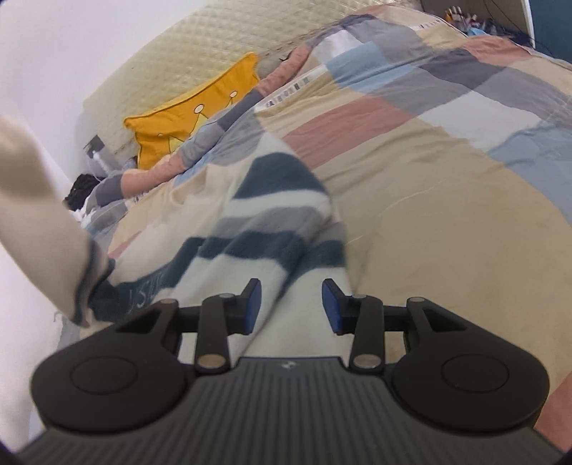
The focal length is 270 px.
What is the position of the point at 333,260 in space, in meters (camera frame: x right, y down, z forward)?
(0.041, 0.040, 0.260)

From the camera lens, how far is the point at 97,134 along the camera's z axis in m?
1.14

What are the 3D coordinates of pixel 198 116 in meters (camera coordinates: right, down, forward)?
(-0.366, -0.412, 0.944)

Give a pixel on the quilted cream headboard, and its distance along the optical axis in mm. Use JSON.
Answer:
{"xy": [200, 54], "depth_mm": 964}

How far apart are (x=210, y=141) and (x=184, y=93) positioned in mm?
463

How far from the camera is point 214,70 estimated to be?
3.333 ft

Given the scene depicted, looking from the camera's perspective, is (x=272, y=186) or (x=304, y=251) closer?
(x=304, y=251)

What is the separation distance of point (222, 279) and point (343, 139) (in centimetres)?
31.8

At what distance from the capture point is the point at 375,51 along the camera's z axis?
0.62 metres

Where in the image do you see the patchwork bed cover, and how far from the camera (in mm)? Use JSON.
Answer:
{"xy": [447, 186], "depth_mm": 266}

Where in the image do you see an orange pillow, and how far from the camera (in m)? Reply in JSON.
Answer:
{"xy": [193, 118], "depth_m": 0.947}

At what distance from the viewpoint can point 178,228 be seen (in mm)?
461

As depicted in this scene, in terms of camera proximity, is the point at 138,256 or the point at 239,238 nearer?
the point at 239,238

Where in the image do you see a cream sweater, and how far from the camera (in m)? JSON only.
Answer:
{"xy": [272, 222], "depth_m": 0.306}

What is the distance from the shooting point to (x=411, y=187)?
293 mm

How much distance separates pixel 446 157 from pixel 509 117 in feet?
0.53

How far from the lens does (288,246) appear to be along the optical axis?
0.27 m

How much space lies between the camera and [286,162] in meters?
0.38

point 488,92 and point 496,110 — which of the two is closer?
point 496,110

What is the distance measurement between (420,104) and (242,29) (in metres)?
0.91

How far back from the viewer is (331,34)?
0.75 meters
